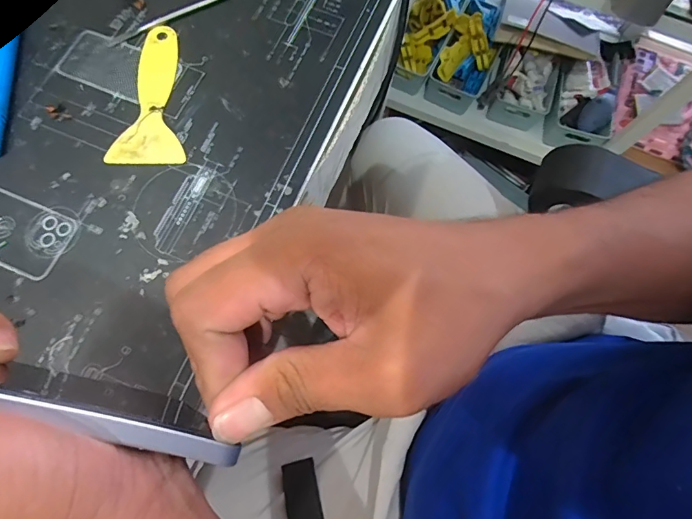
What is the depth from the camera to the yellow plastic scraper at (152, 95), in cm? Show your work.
Edge pixels: (159, 24), (158, 165)
Physical span across the view ≈ 10.7 cm
Span in the image = √((159 - 158)² + (165 - 24)²) = 141 px
Focal length ≈ 440 px
Depth = focal length × physical span / span in the image = 440 × 10.7 / 141 = 33.4 cm
